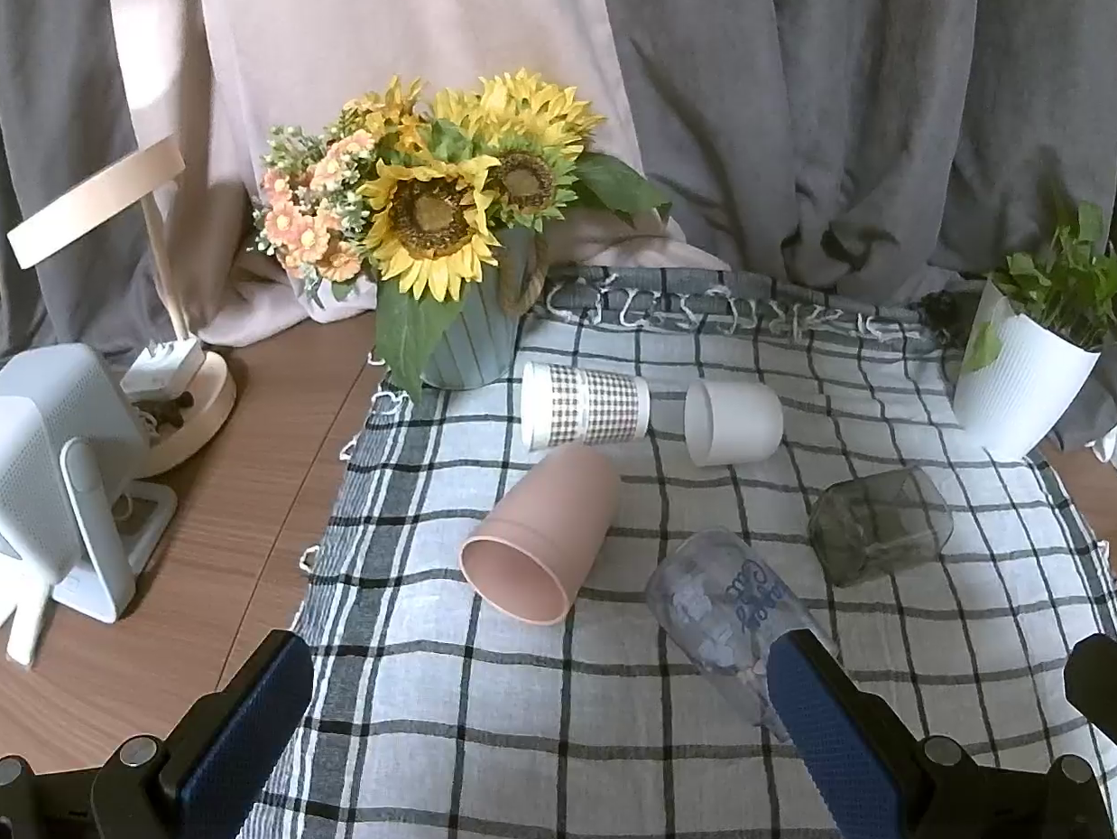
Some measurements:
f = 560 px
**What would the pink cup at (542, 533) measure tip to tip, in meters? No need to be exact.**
0.12 meters

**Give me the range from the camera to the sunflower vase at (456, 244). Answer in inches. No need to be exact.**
13 inches

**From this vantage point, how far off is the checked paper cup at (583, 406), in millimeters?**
405 millimeters

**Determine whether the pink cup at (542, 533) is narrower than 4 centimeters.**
no

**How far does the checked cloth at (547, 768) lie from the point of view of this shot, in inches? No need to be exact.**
11 inches

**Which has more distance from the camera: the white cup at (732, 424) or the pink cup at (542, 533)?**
the white cup

